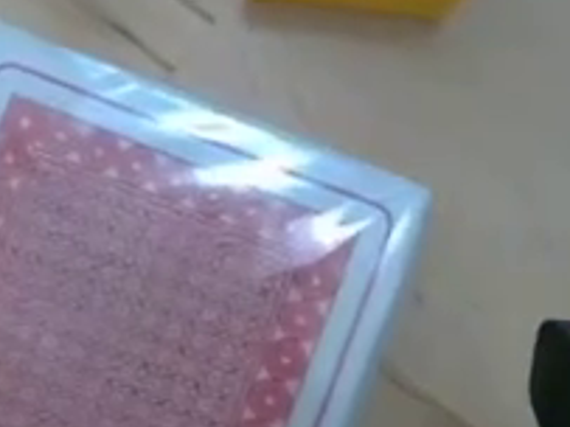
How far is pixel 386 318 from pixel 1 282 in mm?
52

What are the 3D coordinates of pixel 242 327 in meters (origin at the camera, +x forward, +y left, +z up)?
(0.123, 0.006, -0.015)

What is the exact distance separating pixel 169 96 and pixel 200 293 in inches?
1.07

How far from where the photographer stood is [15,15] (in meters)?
0.14

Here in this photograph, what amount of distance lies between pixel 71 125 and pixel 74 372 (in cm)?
3.4

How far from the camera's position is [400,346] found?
0.14 metres

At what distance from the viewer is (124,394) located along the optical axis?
120 mm

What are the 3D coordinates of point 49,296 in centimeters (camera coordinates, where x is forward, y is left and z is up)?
(12.0, 3.2, -1.1)

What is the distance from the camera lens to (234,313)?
0.404 feet

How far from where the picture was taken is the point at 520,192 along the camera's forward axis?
0.15 meters

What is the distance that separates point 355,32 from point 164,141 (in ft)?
0.13

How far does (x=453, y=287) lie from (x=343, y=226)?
0.03 metres

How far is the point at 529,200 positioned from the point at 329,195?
0.125 ft

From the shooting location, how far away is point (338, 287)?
12.5 cm

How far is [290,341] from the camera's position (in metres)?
0.12

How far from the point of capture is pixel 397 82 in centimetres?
14.8

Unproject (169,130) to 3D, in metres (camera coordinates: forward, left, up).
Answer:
(0.124, 0.016, 0.011)

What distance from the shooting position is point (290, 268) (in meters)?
0.12
